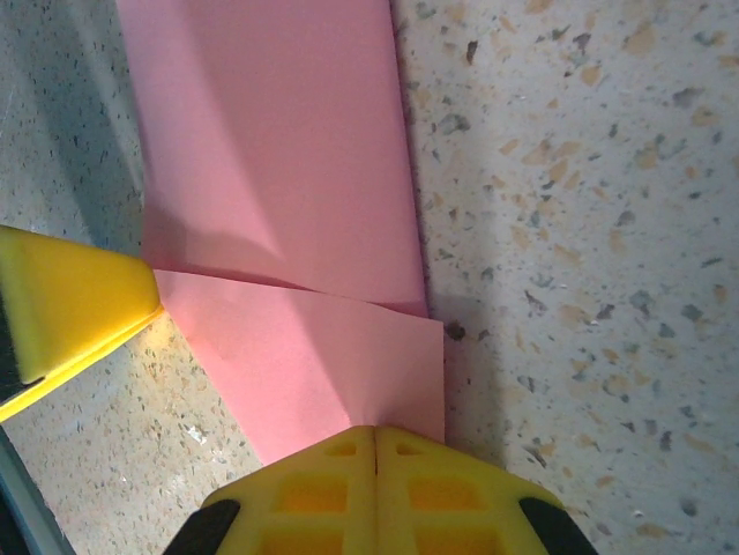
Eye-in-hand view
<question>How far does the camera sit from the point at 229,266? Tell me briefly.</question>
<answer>Somewhere near 11.8cm.</answer>
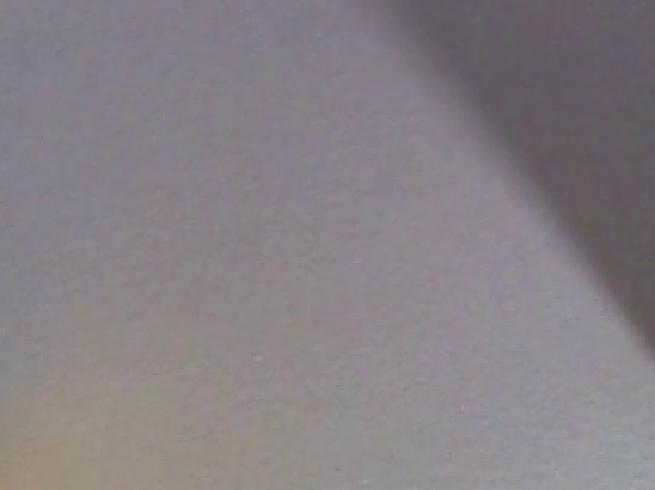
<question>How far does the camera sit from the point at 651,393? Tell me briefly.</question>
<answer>Somewhere near 9.2cm.</answer>
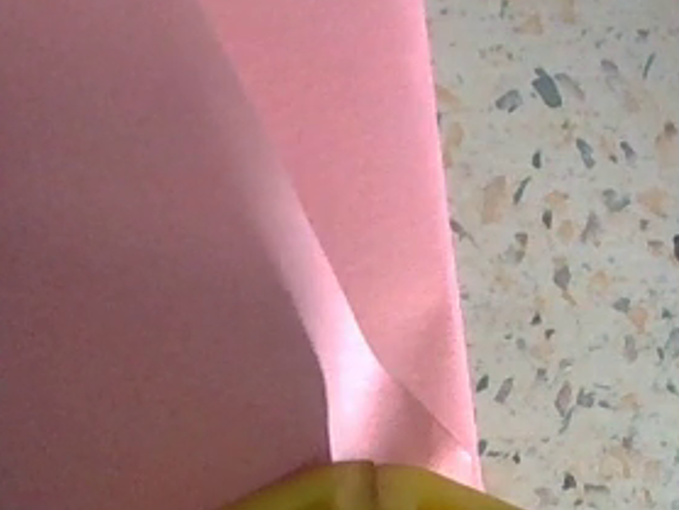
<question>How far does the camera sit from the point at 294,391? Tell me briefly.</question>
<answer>Somewhere near 9.0cm.</answer>
